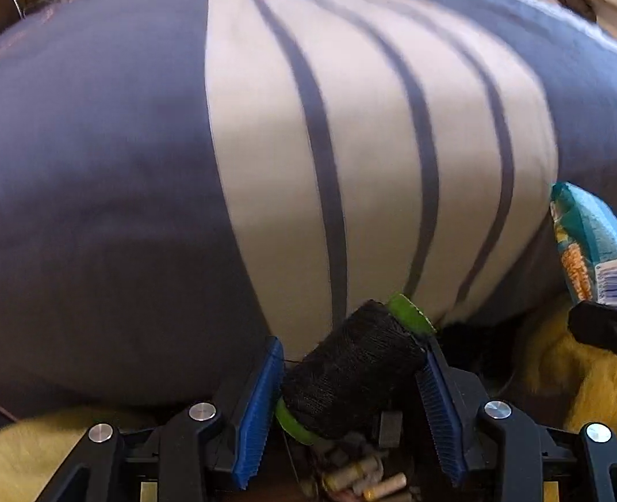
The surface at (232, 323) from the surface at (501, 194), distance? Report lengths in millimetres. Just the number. 178
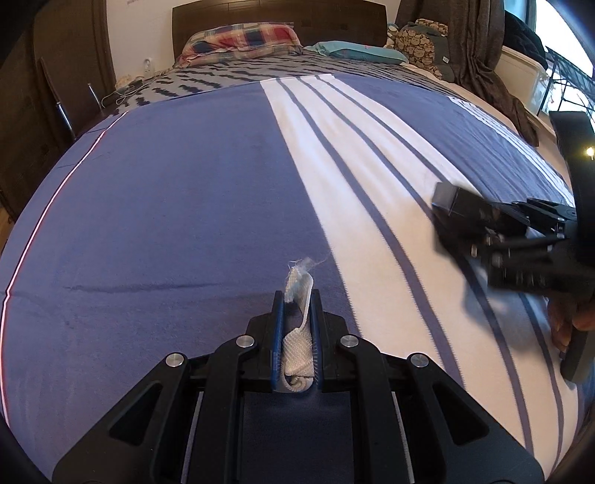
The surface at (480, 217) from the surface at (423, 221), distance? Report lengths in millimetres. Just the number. 52
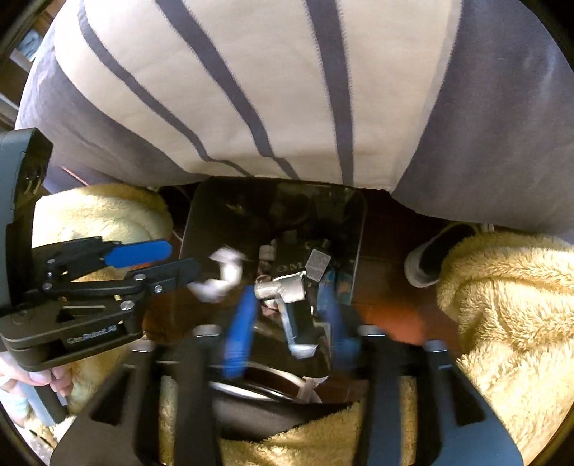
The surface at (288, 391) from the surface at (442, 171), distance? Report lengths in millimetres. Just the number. 353
